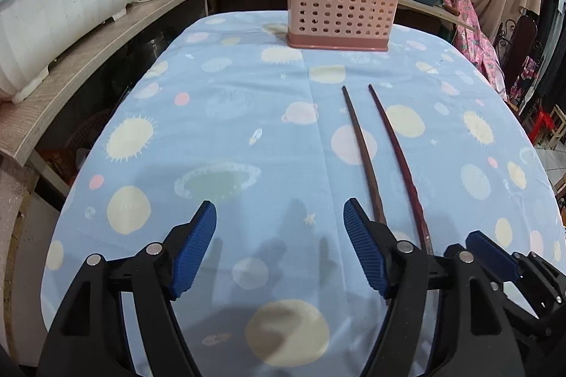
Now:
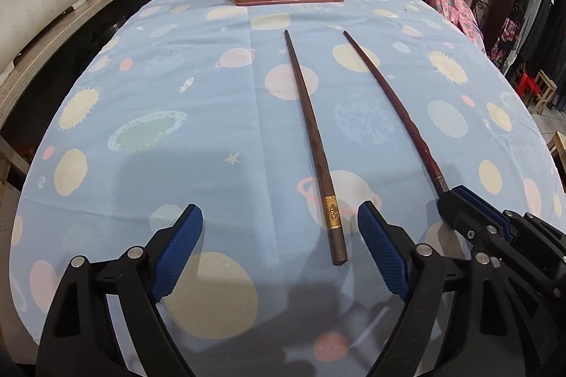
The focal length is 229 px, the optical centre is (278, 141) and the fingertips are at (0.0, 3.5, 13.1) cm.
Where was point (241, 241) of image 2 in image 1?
[313, 291]
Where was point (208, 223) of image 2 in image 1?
[286, 275]
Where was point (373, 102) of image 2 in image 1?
[420, 168]
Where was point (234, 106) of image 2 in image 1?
[306, 167]
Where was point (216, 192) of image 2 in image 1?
[293, 248]
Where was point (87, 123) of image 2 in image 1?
[144, 159]
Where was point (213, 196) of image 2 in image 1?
[291, 252]
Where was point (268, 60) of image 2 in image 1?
[331, 119]
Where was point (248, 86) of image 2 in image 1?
[316, 147]
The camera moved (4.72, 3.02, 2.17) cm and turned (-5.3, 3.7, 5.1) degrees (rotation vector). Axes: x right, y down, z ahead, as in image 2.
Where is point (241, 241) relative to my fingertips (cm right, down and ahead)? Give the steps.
Same point in image 1: (313, 291)
Lens distortion: too large to triangulate
Estimated depth ≈ 11.7 cm
Right of the camera ≈ -2.0 cm
Down from the camera ≈ 5.6 cm
Offset = (right, down, depth) − fingertips = (-2.0, 5.6, 11.7) − (0.0, 3.5, 13.1) = (-2.0, 2.1, -1.4) cm
Between the fingers? maybe
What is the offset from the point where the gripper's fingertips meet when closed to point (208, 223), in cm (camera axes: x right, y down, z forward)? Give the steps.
Same point in image 1: (286, 275)
Lens distortion: too large to triangulate
Estimated depth ≈ 12.3 cm
Right of the camera ≈ -4.1 cm
Down from the camera ≈ 4.8 cm
Offset = (right, down, depth) − fingertips = (-4.1, 4.8, 12.3) − (0.0, 3.5, 13.1) = (-4.1, 1.3, -0.8) cm
Between the fingers? maybe
